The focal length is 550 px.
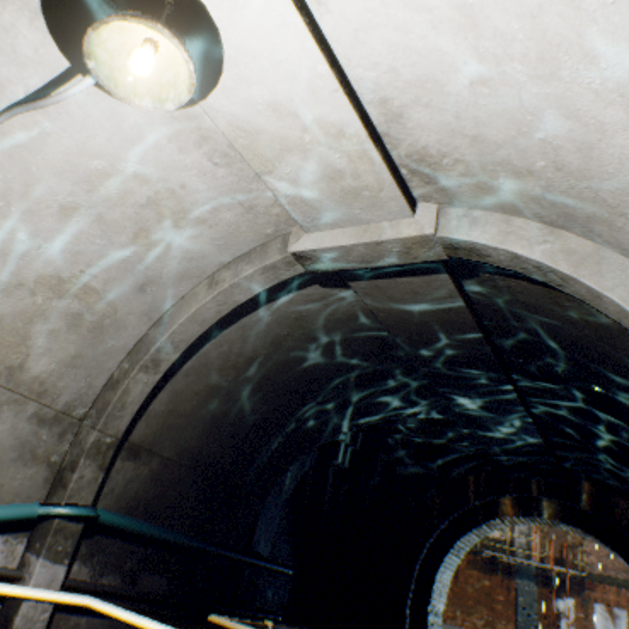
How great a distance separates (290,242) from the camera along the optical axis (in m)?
4.05

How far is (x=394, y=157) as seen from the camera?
10.8ft

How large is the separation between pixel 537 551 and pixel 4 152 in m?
22.4

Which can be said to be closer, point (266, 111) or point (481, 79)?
point (481, 79)

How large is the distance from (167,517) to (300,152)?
12.2ft

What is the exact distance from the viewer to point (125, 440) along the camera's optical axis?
4.64 m

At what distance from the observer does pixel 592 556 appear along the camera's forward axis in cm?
2173

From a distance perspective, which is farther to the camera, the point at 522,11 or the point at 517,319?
the point at 517,319

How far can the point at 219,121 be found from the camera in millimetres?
3077

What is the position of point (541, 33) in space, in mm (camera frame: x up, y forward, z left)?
(1035, 2025, -815)

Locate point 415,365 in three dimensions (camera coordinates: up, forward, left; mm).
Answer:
(-529, 6221, -1049)

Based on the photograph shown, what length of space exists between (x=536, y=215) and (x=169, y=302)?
273 centimetres

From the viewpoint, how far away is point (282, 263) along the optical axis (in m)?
4.14

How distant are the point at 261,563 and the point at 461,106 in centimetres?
528

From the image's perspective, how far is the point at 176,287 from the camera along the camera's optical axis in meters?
4.30

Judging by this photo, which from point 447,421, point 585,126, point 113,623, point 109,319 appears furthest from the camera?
point 447,421

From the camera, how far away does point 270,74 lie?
2.71 m

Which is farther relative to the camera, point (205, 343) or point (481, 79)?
point (205, 343)

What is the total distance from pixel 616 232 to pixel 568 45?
114cm

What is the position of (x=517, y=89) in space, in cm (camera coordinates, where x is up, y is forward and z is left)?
(97, 238, -85)

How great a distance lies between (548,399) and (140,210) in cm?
478

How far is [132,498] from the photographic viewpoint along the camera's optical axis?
15.7 ft

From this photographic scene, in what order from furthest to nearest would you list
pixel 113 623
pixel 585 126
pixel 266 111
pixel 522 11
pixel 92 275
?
pixel 113 623
pixel 92 275
pixel 266 111
pixel 585 126
pixel 522 11
